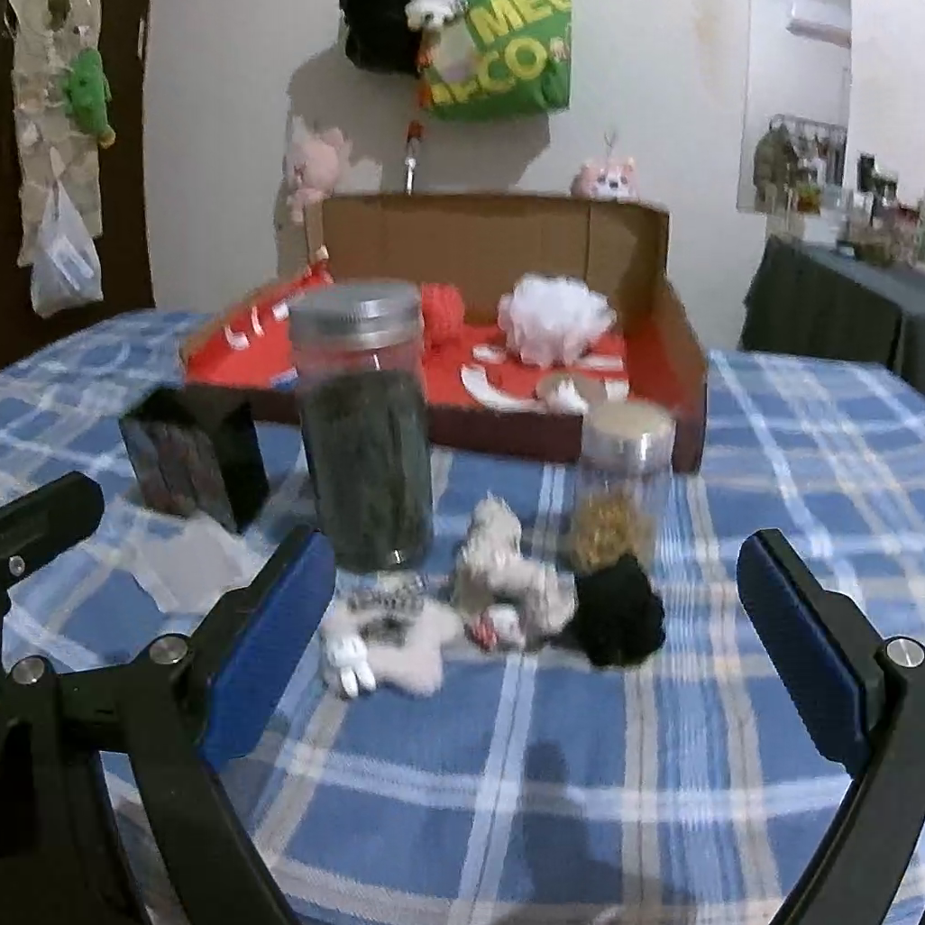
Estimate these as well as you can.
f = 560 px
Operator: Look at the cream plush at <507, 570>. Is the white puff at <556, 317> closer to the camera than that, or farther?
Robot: farther
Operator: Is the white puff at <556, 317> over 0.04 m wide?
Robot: yep
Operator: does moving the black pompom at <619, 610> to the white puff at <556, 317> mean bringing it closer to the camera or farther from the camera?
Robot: farther
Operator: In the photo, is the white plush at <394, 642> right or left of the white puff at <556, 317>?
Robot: left
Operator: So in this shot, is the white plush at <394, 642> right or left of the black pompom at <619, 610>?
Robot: left
